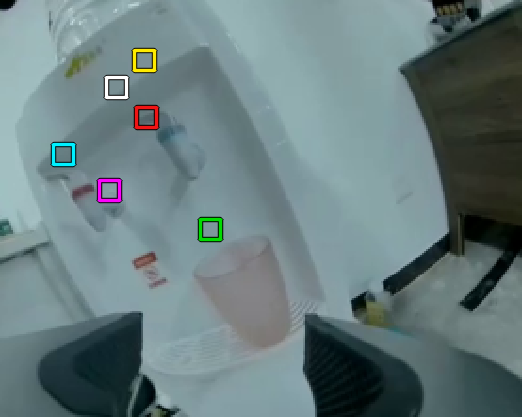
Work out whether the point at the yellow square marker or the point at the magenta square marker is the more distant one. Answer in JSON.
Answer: {"answer": "point at the magenta square marker"}
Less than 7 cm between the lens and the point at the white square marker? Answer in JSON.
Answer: {"answer": false}
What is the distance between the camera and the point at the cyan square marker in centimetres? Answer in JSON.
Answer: {"answer_cm": 14.7}
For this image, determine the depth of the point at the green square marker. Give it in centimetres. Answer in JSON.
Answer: {"answer_cm": 20.3}
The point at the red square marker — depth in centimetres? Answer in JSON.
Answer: {"answer_cm": 17.9}
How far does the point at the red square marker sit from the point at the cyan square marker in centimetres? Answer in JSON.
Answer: {"answer_cm": 11.0}
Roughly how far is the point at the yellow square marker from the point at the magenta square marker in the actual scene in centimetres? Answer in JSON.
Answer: {"answer_cm": 14.8}
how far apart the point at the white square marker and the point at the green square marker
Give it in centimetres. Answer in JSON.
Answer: {"answer_cm": 17.8}
